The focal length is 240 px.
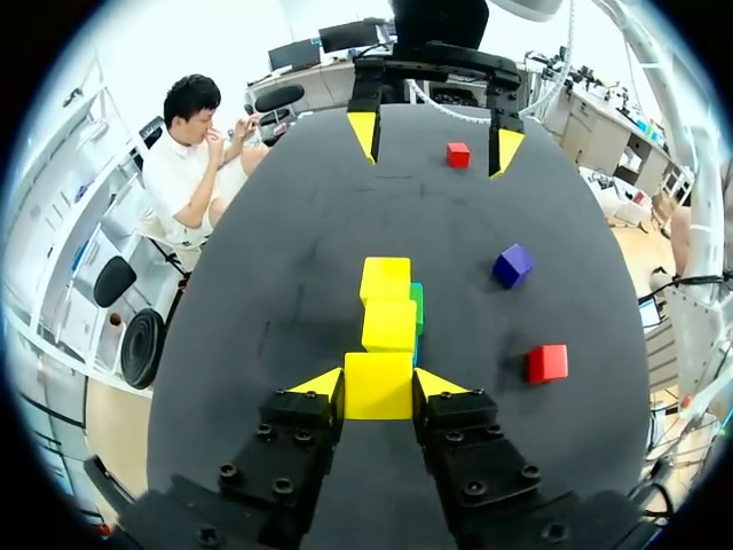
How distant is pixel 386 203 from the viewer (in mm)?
321

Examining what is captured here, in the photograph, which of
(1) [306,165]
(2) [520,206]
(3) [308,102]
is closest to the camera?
(2) [520,206]

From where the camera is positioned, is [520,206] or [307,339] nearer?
[307,339]

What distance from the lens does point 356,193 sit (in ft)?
1.11

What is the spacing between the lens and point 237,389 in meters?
0.21

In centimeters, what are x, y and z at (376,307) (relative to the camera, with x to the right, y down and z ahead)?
(-0.1, 1.7, 14.6)

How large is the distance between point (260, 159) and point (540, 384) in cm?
128.2

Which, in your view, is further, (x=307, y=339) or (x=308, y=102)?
(x=308, y=102)

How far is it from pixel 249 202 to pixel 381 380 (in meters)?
0.40

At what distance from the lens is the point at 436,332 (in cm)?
22.3

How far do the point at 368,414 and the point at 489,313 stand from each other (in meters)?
0.18

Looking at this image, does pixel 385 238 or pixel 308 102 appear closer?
pixel 385 238

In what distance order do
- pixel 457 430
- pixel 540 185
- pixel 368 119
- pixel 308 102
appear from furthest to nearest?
1. pixel 308 102
2. pixel 540 185
3. pixel 368 119
4. pixel 457 430

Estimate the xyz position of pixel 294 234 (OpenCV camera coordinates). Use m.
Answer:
(-0.113, -0.063, 0.312)

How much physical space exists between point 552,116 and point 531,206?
2.57 m

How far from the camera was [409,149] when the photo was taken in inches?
15.36

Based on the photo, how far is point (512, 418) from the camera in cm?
16.9

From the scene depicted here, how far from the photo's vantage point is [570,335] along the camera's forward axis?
0.645 ft

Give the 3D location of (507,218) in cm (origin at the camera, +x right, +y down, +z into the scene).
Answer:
(17.6, -8.4, 28.5)

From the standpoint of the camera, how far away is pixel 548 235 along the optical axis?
264 millimetres

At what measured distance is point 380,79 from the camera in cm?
14.0

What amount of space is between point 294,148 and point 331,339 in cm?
43.7

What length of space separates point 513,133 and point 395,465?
282 mm
